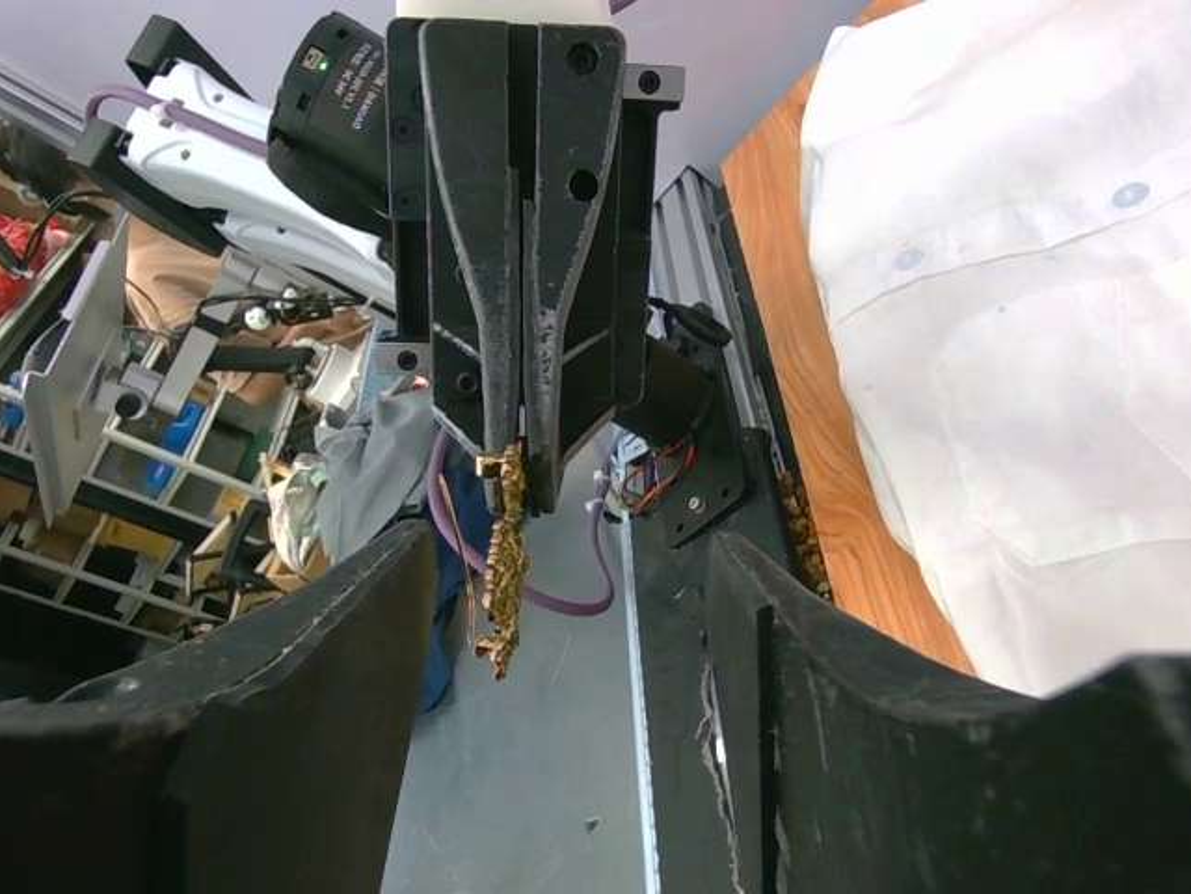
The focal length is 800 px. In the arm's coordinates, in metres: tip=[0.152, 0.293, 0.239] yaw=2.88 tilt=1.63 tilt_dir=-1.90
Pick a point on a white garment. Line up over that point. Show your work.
White garment: at (1098, 177)
Spot straight below the gripper: (568, 538)
Gap right in the image ≈ 0.106 m
Gap up in the image ≈ 0.218 m
Image right, in the arm's axes = (cos(yaw), sin(yaw)) = (cos(2.88), sin(2.88)) = (-0.966, 0.259)
Image up, in the arm's axes = (-sin(yaw), cos(yaw)) = (-0.259, -0.966)
Move = gap right * image right + gap up * image up = 0.106 * (-0.966, 0.259) + 0.218 * (-0.259, -0.966) = (-0.159, -0.183) m
New position = tip + move = (0.152, 0.293) + (-0.159, -0.183) = (-0.007, 0.110) m
Distance to move = sqrt((-0.159)^2 + (-0.183)^2) = 0.242 m
Lined up before moving (within 0.02 m)? 0.242 >= 0.02, so no
